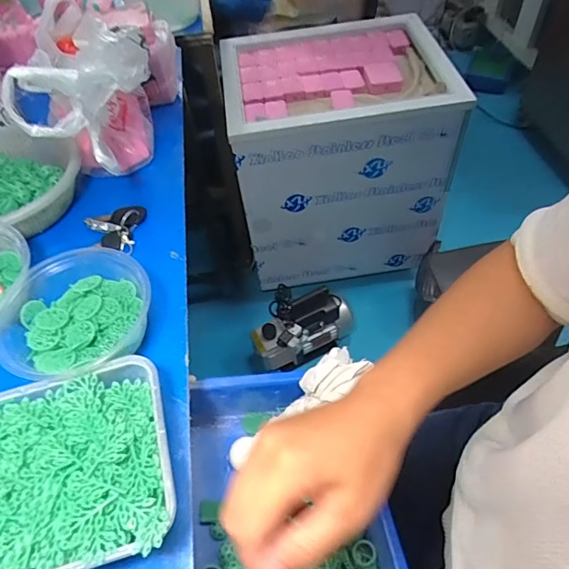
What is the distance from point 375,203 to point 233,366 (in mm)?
553

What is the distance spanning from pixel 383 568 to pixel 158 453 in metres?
0.25

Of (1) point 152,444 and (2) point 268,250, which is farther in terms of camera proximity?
(2) point 268,250

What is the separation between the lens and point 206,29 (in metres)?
0.84

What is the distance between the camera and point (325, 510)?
0.24 metres

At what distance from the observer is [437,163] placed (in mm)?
1026

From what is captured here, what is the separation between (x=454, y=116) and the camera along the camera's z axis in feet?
3.02

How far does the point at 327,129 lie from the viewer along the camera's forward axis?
2.975ft

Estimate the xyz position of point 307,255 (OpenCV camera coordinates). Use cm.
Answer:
(6.2, -7.8, 121.7)

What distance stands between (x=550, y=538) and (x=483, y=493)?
9.0 cm

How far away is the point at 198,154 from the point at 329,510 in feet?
3.48

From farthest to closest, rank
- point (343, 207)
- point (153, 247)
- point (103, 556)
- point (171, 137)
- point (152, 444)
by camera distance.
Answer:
point (343, 207), point (171, 137), point (153, 247), point (152, 444), point (103, 556)

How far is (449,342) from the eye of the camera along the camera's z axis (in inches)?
12.21

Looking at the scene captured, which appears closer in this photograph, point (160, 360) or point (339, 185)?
point (160, 360)

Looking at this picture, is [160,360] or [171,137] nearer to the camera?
[160,360]

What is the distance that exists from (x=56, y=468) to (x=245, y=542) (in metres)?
0.18

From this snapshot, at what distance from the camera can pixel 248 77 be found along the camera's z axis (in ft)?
3.46

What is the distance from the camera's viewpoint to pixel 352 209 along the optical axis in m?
1.11

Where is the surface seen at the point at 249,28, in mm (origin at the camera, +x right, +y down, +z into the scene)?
(-97, -717, 1266)

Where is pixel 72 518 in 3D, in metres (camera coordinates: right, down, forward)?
(-0.143, 0.158, 0.309)

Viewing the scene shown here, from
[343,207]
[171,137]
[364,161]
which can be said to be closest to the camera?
[171,137]

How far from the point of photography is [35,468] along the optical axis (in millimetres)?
330

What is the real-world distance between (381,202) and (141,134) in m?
0.66
